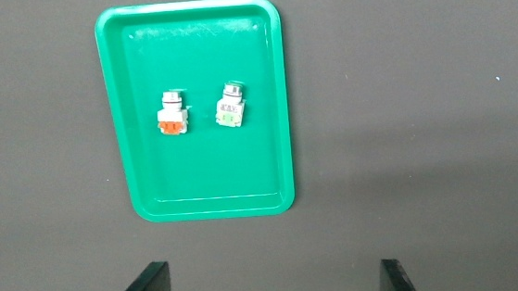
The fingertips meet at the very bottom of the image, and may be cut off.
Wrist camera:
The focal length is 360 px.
Does the TCP fall short of the pale green cap near (232,104) after 57 centimeters along its heading? True or false?
=> False.
lateral/vertical alignment correction for the pale green cap near (232,104)
Measure in centimetres. Reply in plain English.
=> The move is 9.0 centimeters to the left and 9.5 centimeters up.
